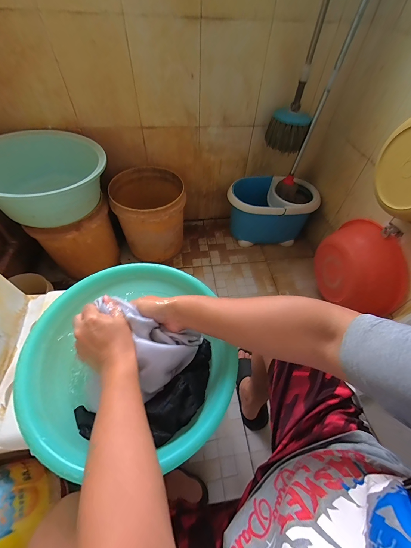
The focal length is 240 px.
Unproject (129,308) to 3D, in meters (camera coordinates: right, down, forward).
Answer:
(-0.134, 0.060, 0.415)

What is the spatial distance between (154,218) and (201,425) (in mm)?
794

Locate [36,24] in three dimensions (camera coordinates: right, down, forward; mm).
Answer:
(-535, -790, 748)

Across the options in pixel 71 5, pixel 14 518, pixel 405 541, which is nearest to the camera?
pixel 405 541

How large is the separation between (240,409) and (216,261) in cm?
71.4

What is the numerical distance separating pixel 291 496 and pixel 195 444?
0.455 feet

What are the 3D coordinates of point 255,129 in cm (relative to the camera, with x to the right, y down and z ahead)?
(23.0, -67.1, 109.8)

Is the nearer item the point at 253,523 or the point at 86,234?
the point at 253,523

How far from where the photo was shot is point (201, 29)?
2.698 feet

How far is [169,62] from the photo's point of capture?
874mm

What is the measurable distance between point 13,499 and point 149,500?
452mm

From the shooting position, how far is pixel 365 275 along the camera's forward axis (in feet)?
2.901

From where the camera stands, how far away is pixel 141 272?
1.673 ft

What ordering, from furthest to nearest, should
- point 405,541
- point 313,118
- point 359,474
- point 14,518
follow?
point 313,118 > point 14,518 > point 359,474 > point 405,541

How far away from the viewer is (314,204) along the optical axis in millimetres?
1167

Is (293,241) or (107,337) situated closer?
(107,337)

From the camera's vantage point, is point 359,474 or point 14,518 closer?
point 359,474

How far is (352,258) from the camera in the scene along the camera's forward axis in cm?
87.8

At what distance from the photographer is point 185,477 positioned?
2.266 ft

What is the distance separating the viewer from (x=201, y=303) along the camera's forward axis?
15.35 inches

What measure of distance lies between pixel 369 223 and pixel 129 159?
1.059 m

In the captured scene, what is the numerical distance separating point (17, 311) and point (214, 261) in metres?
0.877

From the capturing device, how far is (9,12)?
0.718 metres
